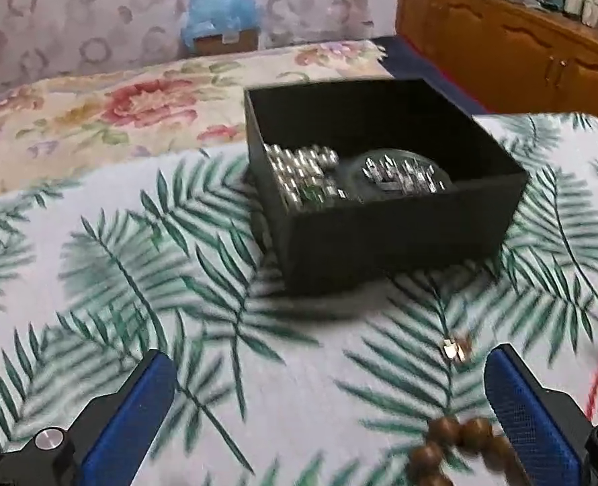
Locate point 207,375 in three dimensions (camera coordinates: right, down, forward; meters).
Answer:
(-0.040, 0.057, 0.171)

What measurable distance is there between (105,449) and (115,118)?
104.6cm

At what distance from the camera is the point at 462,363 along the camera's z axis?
0.172 m

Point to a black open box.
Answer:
[385, 184]

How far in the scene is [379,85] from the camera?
0.264 metres

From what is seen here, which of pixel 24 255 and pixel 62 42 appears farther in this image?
pixel 62 42

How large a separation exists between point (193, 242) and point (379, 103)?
0.156 m

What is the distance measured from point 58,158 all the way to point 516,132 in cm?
89.0

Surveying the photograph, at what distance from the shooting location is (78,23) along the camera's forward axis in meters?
1.539

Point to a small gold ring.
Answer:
(455, 349)

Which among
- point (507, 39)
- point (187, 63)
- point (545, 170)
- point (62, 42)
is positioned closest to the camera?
point (545, 170)

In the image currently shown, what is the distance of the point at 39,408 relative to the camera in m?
0.153

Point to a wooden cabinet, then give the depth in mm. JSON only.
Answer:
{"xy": [566, 63], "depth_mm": 1127}

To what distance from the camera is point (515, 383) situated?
0.088 meters

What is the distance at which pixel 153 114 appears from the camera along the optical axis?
964 mm

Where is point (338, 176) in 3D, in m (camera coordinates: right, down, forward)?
(0.026, -0.043, 0.267)

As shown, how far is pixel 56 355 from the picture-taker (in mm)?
174

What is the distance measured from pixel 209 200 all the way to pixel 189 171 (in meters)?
0.032

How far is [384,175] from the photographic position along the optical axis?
26.2 centimetres

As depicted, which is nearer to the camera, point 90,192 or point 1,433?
point 1,433
